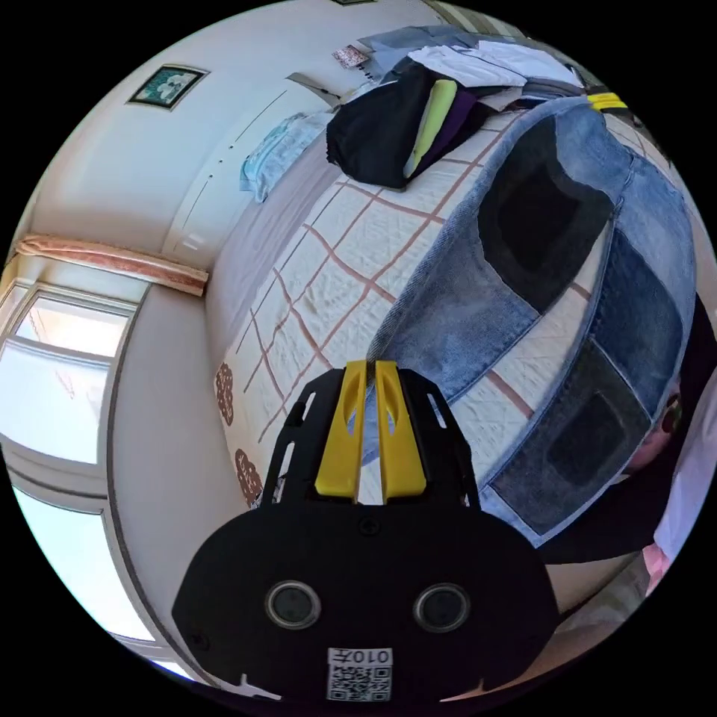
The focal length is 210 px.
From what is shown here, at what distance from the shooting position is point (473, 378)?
13.11 inches

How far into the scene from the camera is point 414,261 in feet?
1.12

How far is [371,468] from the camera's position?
1.356 ft

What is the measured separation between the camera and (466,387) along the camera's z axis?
1.107 ft
